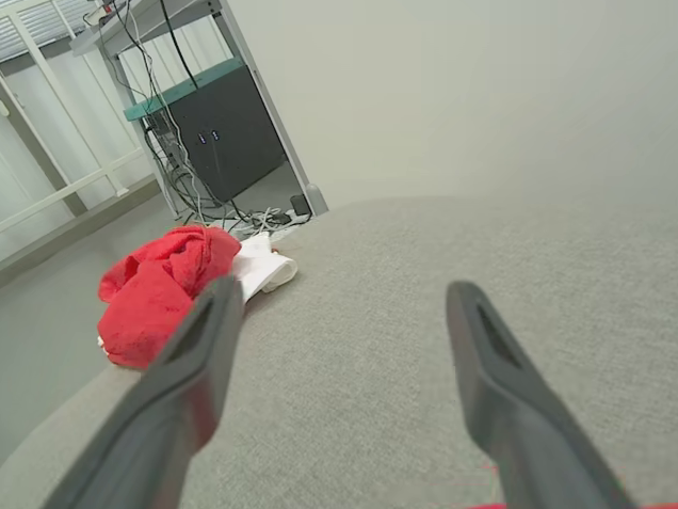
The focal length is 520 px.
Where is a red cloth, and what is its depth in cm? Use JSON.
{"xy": [151, 286], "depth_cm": 40.9}
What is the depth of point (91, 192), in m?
2.834
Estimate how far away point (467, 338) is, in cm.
9.4
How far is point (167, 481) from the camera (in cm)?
6.9
